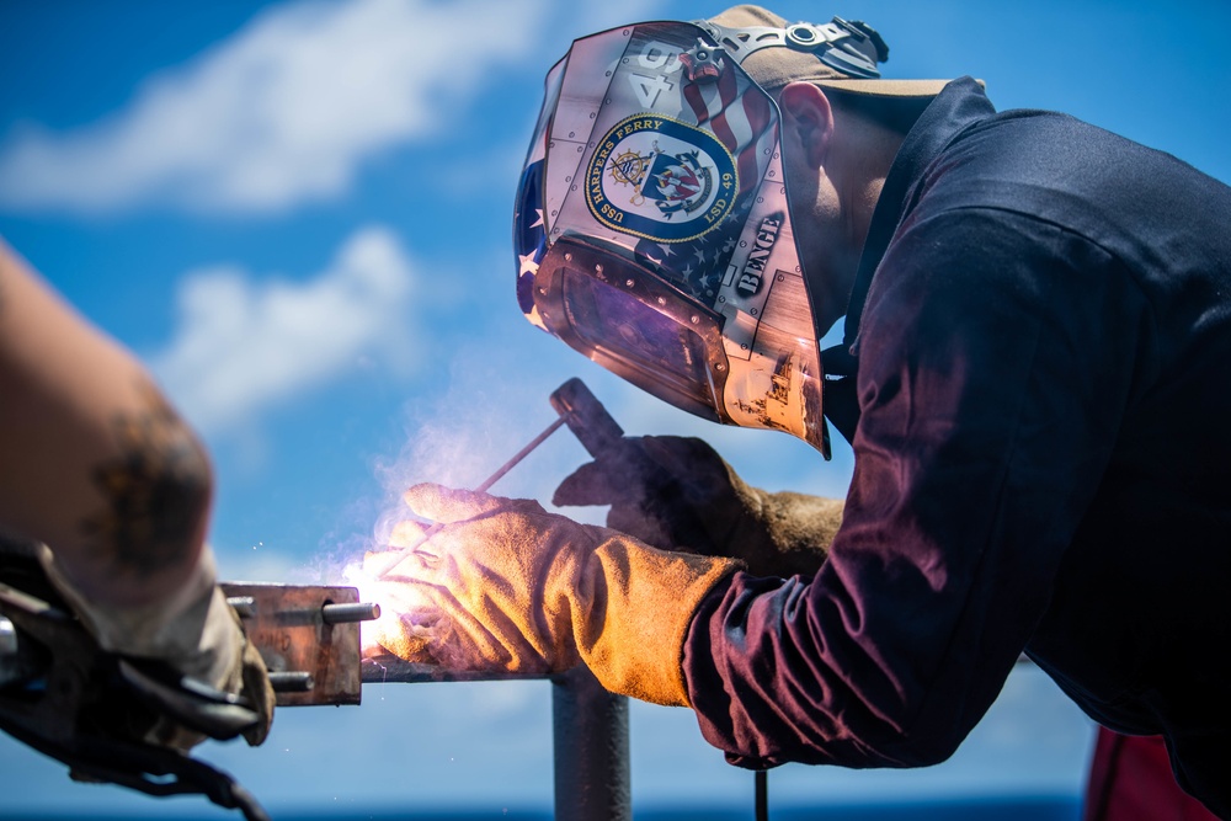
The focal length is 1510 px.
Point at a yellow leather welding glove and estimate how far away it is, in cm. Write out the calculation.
Location: (543, 596)
Edge pixels: (369, 559), (691, 618)
Apparent span = √((691 - 369)² + (618 - 559)²) = 327 px
True span ≈ 23.2 cm
Distance = focal length × true span / apparent span = 1510 × 23.2 / 327 = 107.1 cm
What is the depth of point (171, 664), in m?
0.75
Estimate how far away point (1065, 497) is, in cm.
87.6
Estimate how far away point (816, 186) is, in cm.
112.1
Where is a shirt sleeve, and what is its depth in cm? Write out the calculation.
Location: (936, 504)
Edge pixels: (798, 760), (1074, 238)
Apparent span = √((1074 - 798)² + (760 - 238)²) = 590 px
True span ≈ 34.1 cm
Distance = focal length × true span / apparent span = 1510 × 34.1 / 590 = 87.3 cm
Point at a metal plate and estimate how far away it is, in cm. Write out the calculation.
Location: (304, 639)
Edge pixels: (255, 582), (358, 702)
Apparent span = √((358 - 255)² + (702 - 582)²) = 158 px
True span ≈ 9.8 cm
Distance = focal length × true span / apparent span = 1510 × 9.8 / 158 = 93.7 cm
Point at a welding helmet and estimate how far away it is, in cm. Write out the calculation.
Location: (680, 217)
Edge pixels: (654, 25), (705, 416)
Apparent span = √((705 - 654)² + (416 - 25)²) = 394 px
True span ≈ 30.1 cm
Distance = focal length × true span / apparent span = 1510 × 30.1 / 394 = 115.4 cm
